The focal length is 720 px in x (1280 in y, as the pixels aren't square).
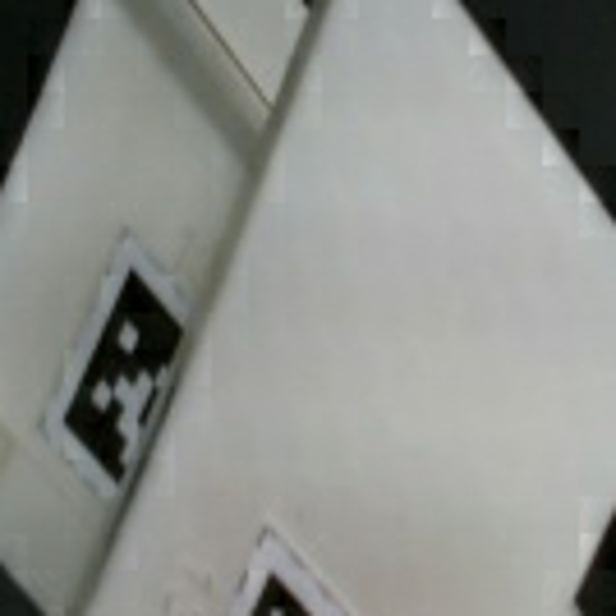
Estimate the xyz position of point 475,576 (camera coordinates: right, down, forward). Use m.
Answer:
(0.023, 0.021, 0.099)

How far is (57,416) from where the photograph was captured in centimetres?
12.8

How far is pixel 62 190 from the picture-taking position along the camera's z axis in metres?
0.124

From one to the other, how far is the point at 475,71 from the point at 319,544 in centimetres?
4.1

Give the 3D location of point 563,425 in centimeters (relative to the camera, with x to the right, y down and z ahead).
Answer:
(3.5, 0.9, 9.7)

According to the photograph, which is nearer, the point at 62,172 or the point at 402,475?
the point at 402,475

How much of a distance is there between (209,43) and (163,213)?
92 mm

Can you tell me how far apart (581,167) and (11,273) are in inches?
7.98

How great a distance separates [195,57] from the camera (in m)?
0.163

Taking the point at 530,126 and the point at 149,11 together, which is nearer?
the point at 530,126

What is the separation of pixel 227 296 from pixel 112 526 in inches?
1.45

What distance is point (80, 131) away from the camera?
122mm

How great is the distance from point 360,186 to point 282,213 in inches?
0.41

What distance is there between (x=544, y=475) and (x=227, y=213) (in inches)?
2.27

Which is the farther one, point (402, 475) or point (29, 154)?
point (29, 154)

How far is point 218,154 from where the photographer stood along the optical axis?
124mm

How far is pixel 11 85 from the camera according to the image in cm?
25.1

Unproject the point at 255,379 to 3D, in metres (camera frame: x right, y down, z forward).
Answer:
(-0.007, 0.005, 0.097)

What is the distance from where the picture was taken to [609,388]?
0.098 m

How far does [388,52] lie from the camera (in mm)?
92

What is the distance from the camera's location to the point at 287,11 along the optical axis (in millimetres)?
224
